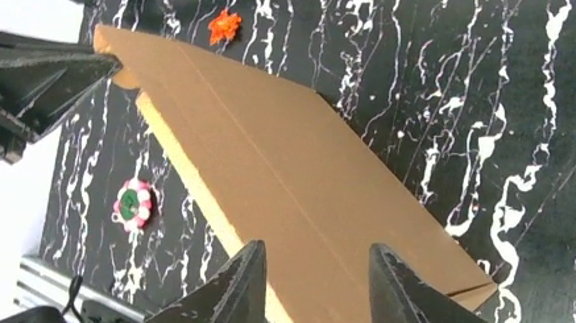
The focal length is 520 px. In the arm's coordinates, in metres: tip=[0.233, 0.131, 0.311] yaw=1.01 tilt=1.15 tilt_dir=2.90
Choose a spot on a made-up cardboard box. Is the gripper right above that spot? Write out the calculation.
Made-up cardboard box: pixel (273, 168)
Where the gripper would land: (547, 261)
Error right in the picture ≈ -0.124 m
Error up in the picture ≈ 0.059 m
Picture right, in the arm's axes = (cos(yaw), sin(yaw)) = (cos(1.01), sin(1.01)) = (0.532, 0.847)
Picture up, in the arm's axes = (-sin(yaw), cos(yaw)) = (-0.847, 0.532)
Move = error right * picture right + error up * picture up = -0.124 * (0.532, 0.847) + 0.059 * (-0.847, 0.532) = (-0.116, -0.074) m
Goal = tip + move = (0.233, 0.131) + (-0.116, -0.074) = (0.117, 0.057) m
Length of the move = sqrt((-0.116)^2 + (-0.074)^2) = 0.138 m
Lined up (within 0.02 m)? 0.138 >= 0.02, so no
